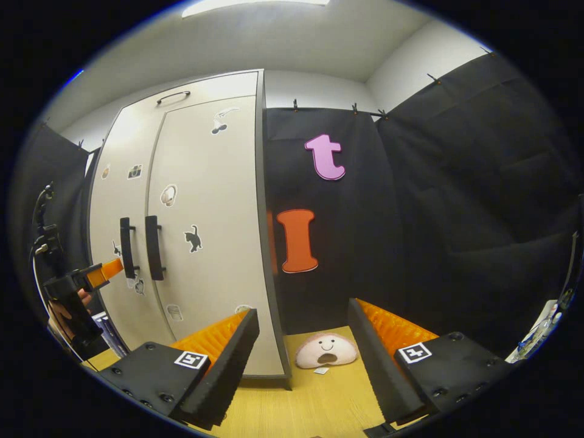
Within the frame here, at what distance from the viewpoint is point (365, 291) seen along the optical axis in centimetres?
85.5

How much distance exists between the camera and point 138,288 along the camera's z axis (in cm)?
31.3

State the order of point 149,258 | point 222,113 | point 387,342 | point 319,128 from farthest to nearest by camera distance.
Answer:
point 319,128, point 222,113, point 149,258, point 387,342

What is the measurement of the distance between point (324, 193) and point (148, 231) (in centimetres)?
74.4

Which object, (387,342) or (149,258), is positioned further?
(149,258)

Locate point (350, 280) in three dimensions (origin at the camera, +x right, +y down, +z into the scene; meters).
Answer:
(0.283, 0.338, 0.862)

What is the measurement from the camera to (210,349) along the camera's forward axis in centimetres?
7.8

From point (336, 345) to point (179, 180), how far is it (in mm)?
724

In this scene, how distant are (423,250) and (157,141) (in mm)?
1082

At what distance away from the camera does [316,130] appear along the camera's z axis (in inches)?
36.06

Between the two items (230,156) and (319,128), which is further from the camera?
(319,128)

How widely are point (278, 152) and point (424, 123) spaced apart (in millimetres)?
731

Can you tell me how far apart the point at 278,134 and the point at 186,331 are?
982 millimetres

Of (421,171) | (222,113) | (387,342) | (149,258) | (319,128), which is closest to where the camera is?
(387,342)

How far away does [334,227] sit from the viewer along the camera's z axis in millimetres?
877

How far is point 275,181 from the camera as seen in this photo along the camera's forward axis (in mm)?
881

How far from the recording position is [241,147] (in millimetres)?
364

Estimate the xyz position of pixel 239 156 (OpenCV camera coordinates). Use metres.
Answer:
(-0.106, -0.142, 0.362)

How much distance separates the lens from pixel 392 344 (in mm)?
74

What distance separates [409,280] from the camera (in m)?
0.81

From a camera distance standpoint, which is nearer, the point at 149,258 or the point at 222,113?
the point at 149,258

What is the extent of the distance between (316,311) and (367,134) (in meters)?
1.10

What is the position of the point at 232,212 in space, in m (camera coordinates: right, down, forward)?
(-0.112, -0.015, 0.350)
